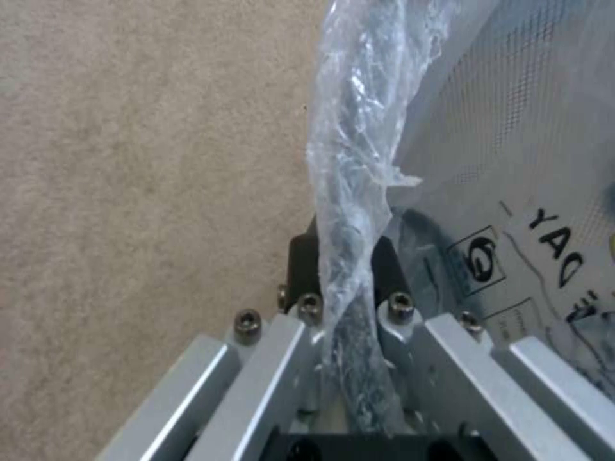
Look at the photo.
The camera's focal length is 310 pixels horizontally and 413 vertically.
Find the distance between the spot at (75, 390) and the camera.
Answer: Approximately 28.8 cm.
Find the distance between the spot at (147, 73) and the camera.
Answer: Approximately 36.0 cm.
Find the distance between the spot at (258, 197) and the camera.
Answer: Approximately 34.5 cm.
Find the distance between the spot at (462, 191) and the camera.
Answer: Approximately 23.1 cm.
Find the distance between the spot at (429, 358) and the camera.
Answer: Approximately 8.6 cm.
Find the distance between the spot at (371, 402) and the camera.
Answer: Approximately 9.6 cm.
